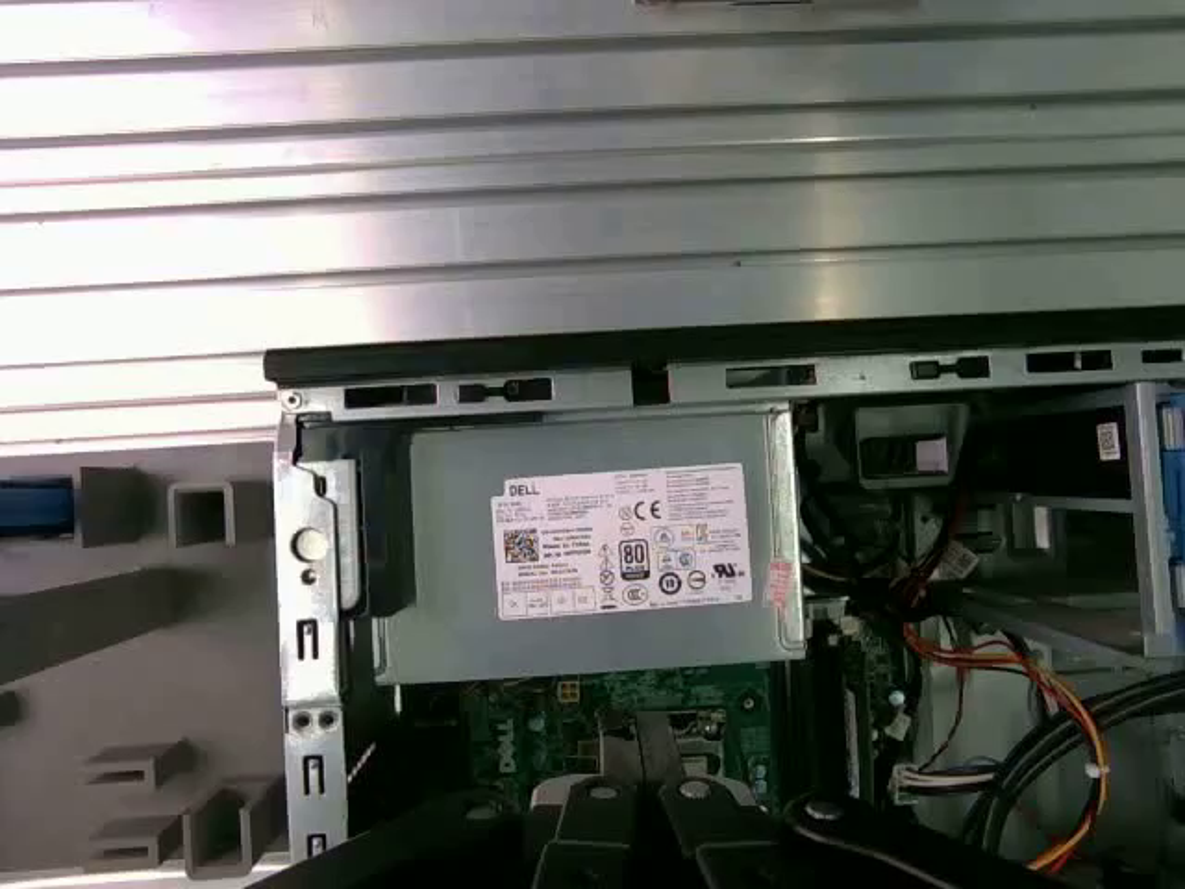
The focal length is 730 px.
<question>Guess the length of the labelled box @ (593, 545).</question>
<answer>approx. 11.7 centimetres</answer>
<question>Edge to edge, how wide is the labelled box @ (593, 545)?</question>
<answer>approx. 7.5 centimetres</answer>
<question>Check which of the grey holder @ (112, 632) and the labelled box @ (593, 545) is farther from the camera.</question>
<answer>the grey holder</answer>
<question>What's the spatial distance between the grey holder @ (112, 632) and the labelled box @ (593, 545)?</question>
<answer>approx. 24.4 centimetres</answer>
